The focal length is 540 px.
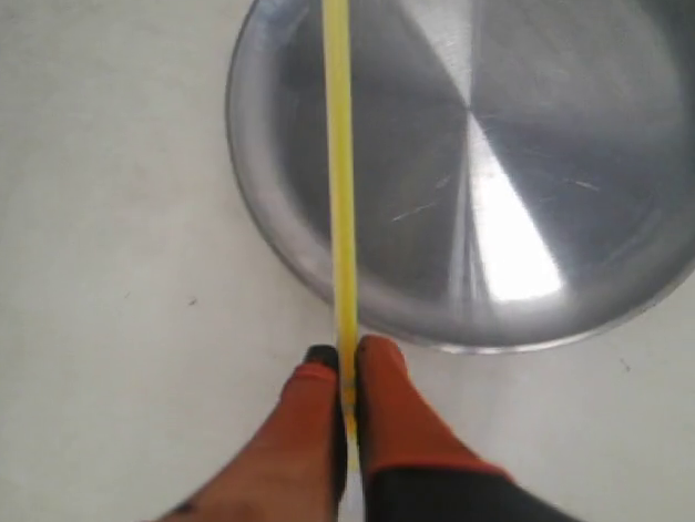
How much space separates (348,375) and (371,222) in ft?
0.63

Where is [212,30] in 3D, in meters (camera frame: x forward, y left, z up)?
(0.317, 0.079, 0.136)

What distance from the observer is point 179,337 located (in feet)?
0.99

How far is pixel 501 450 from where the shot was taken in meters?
0.27

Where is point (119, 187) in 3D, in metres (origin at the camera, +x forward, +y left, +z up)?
(0.315, 0.132, 0.042)

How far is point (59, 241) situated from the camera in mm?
317

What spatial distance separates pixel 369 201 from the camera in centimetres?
29.5

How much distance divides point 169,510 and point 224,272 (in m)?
0.13

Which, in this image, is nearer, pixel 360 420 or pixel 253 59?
pixel 360 420

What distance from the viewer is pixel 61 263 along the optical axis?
0.32 m

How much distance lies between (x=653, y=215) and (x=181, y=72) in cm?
26.6

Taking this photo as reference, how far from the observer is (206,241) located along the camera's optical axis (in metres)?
0.30

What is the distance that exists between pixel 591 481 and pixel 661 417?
4.4cm

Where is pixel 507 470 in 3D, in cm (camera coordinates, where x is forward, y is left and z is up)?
(27.1, -7.7, -10.1)

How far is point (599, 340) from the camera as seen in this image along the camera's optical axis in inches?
10.63

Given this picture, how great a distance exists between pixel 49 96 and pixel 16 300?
0.401 ft

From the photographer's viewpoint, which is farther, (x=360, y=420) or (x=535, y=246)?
(x=535, y=246)

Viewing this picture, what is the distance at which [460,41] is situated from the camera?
0.974 ft

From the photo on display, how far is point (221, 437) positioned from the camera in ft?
0.96

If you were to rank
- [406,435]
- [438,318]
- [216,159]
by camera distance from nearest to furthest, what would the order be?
1. [406,435]
2. [438,318]
3. [216,159]

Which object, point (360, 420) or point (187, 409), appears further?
point (187, 409)

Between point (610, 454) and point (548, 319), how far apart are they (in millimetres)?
68

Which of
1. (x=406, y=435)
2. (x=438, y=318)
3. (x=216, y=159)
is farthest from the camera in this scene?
(x=216, y=159)
